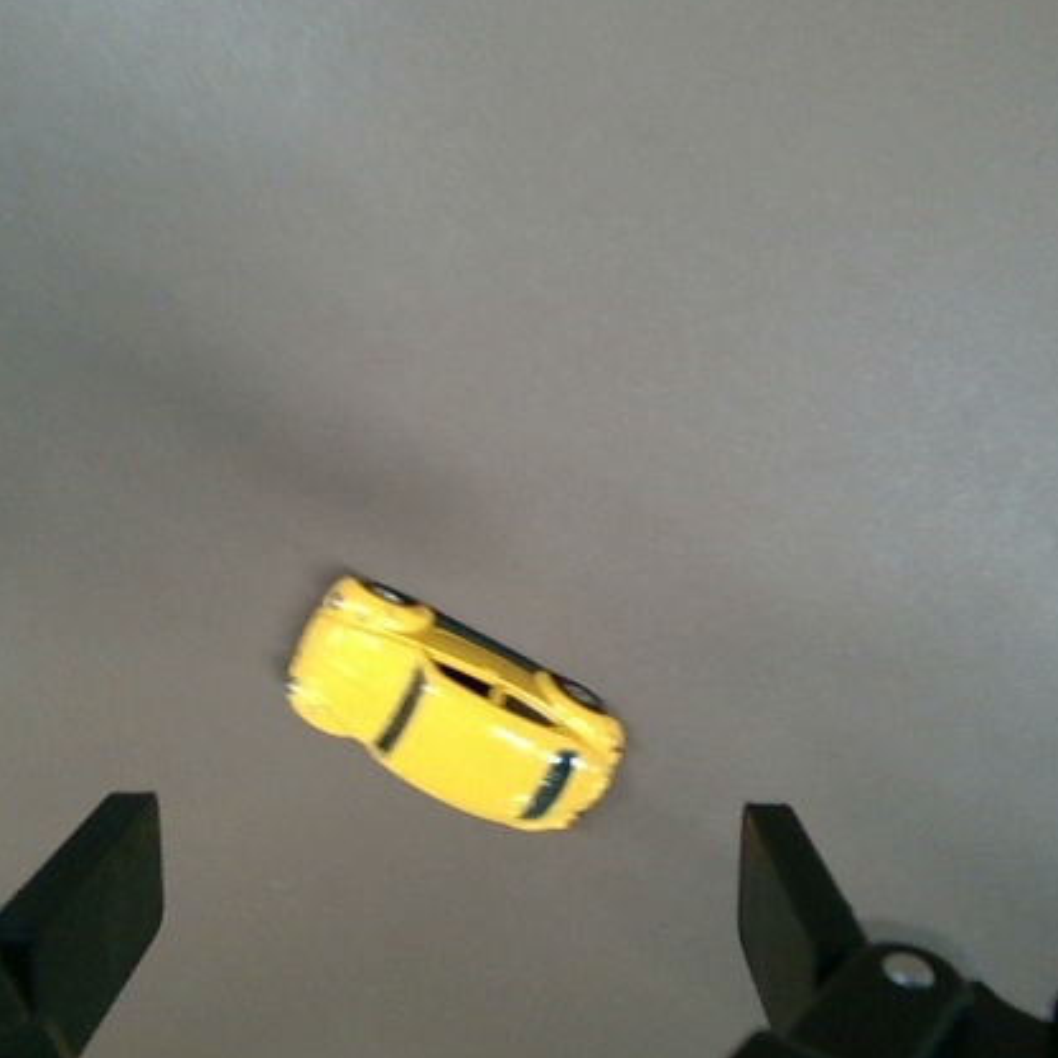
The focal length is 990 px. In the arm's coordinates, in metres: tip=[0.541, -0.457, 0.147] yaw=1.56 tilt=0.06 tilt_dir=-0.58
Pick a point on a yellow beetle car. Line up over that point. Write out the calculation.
Yellow beetle car: pixel (492, 733)
Spot straight below the gripper: (497, 612)
Offset right in the image ≈ -0.001 m
Offset up in the image ≈ -0.027 m
Image right, in the arm's axes = (cos(yaw), sin(yaw)) = (cos(1.56), sin(1.56)) = (0.011, 1.000)
Image up, in the arm's axes = (-sin(yaw), cos(yaw)) = (-1.000, 0.011)
Move = offset right · image right + offset up · image up = -0.001 · (0.011, 1.000) + (-0.027) · (-1.000, 0.011) = (0.027, -0.001) m
New position = tip + move = (0.541, -0.457) + (0.027, -0.001) = (0.568, -0.458) m
Length of the move = √(0.027² + (-0.001)²) = 0.027 m
Lined up before the move (within 0.02 m)? 0.027 ≥ 0.02, so no
